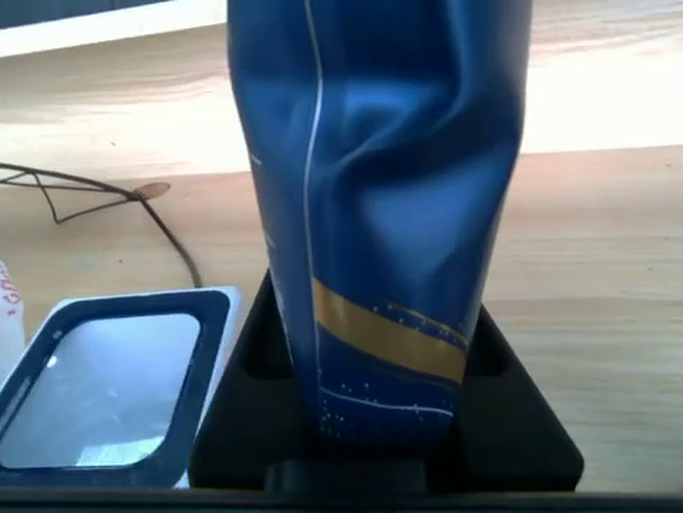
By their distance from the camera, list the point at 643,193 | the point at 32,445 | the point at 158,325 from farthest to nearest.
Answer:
1. the point at 643,193
2. the point at 158,325
3. the point at 32,445

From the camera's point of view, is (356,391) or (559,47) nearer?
(356,391)

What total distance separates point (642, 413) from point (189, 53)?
1.498ft

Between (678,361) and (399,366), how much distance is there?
0.222 metres

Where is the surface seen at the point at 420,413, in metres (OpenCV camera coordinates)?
(0.011, 0.023, 0.067)

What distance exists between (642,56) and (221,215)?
0.370 meters

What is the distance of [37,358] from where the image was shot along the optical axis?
0.182 metres

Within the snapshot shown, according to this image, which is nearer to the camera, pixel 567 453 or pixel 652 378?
pixel 567 453

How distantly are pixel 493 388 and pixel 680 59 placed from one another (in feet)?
1.348

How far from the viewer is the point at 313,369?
6.4 cm

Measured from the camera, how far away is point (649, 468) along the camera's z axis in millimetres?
185

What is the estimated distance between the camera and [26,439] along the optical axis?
154mm

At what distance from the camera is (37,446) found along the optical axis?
151 mm

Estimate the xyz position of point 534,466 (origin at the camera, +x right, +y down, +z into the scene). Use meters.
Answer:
(0.027, 0.030, 0.066)

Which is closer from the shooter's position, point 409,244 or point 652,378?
point 409,244

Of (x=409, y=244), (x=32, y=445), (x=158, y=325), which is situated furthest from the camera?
(x=158, y=325)

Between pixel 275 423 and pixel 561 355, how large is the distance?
0.203m

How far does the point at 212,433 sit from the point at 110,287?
32.4 cm

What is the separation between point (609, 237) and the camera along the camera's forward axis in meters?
0.307

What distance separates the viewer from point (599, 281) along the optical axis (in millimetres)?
273

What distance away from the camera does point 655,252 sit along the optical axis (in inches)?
11.30

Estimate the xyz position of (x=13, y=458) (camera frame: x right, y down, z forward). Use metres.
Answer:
(-0.110, 0.067, 0.149)

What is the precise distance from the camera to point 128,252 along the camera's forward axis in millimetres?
392
